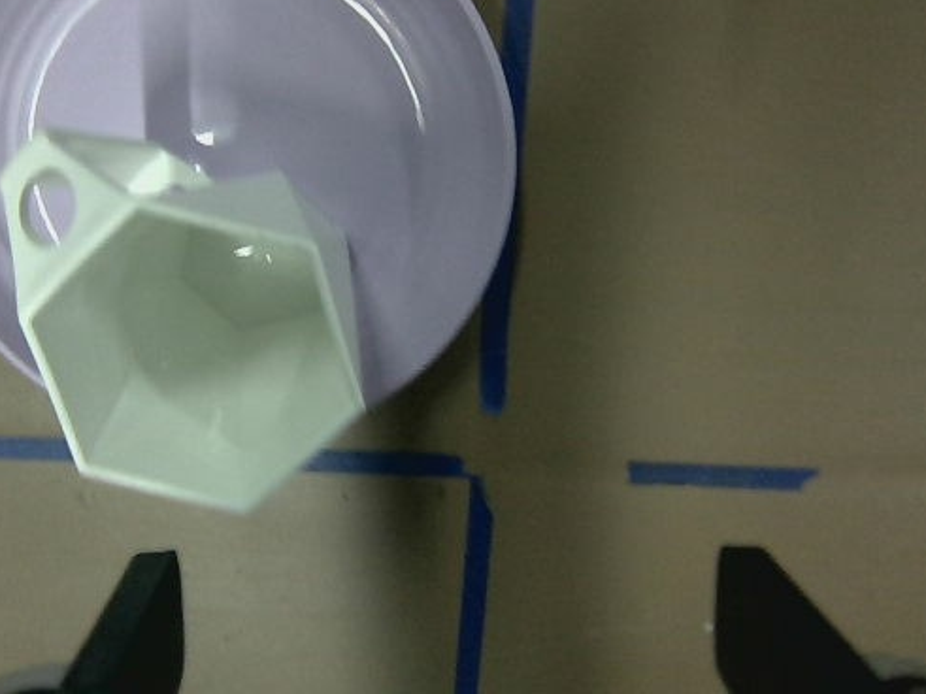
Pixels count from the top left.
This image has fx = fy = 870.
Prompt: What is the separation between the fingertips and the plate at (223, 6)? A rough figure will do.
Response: 0.21 m

